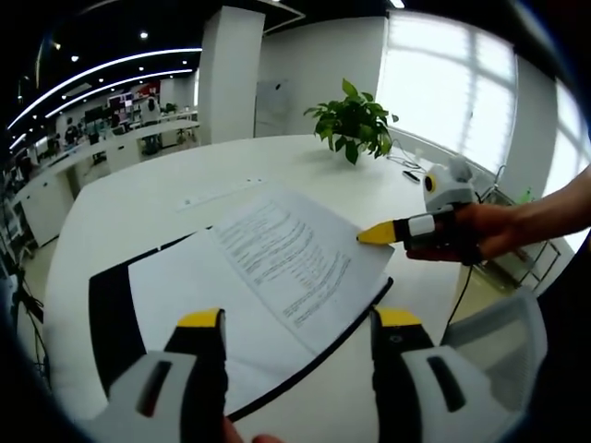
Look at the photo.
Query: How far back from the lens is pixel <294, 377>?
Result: Relative to the camera, pixel <294, 377> sits at a depth of 0.171 m.
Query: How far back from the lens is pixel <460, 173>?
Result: Relative to the camera, pixel <460, 173> sits at a depth of 0.190 m.
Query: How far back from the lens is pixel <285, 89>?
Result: Relative to the camera, pixel <285, 89> sits at a depth of 2.669 m.
